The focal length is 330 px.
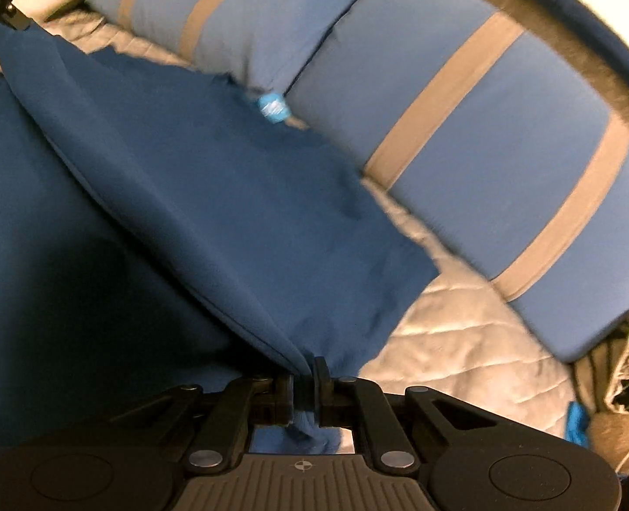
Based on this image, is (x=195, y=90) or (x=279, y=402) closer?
(x=279, y=402)

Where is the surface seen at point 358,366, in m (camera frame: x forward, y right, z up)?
(0.194, 0.028, -0.069)

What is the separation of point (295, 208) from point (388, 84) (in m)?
0.22

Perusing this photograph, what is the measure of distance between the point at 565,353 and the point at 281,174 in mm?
440

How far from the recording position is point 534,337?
1.194 feet

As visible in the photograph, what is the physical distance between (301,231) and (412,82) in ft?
0.82

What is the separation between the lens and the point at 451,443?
57 mm

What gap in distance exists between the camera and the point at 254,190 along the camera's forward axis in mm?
256

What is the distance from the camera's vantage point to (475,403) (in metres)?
0.23

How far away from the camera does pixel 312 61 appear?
0.40 m

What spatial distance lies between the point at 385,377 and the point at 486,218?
241 mm

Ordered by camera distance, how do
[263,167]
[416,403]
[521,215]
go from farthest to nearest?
[521,215] > [263,167] > [416,403]

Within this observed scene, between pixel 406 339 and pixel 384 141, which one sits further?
pixel 384 141

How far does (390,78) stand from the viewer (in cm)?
35.3

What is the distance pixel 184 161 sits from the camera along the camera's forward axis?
23.1 cm

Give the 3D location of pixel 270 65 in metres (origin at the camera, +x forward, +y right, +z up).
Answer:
(0.402, -0.059, 0.270)

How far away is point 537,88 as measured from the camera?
0.29 m

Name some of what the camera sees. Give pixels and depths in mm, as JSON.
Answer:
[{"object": "striped pillows", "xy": [480, 147], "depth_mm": 332}, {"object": "bedcover", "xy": [458, 339], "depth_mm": 273}]
